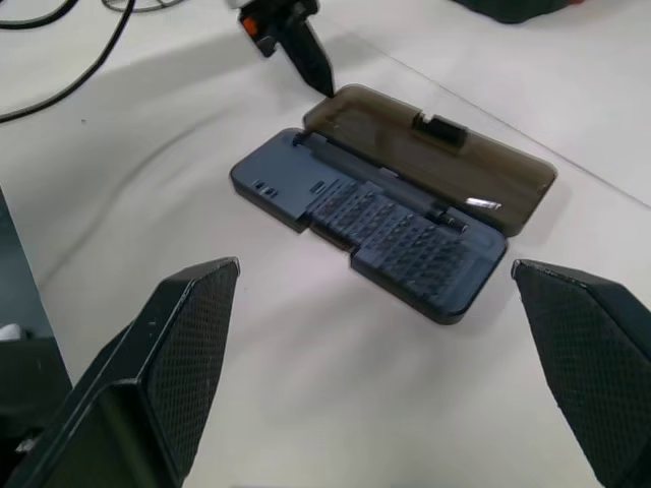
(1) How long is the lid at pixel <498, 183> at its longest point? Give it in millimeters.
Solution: About 193 mm
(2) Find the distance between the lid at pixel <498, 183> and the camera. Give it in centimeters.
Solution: About 30.1 cm
